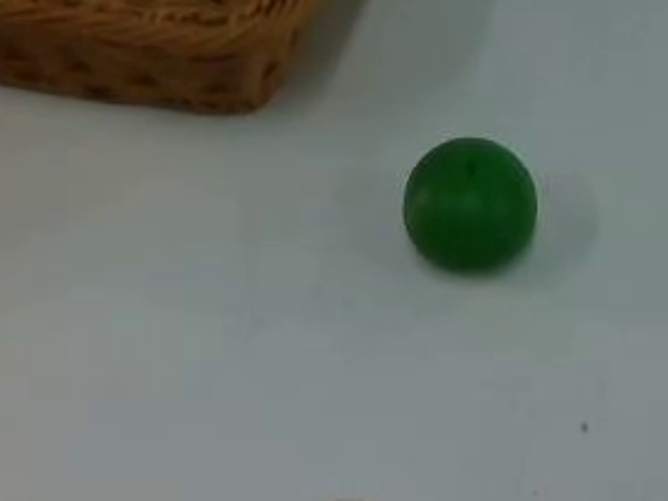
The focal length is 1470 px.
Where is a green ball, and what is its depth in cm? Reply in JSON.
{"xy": [468, 204], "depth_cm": 45.5}
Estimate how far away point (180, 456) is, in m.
0.44
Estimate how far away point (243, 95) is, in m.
0.52
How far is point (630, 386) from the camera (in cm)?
44.7
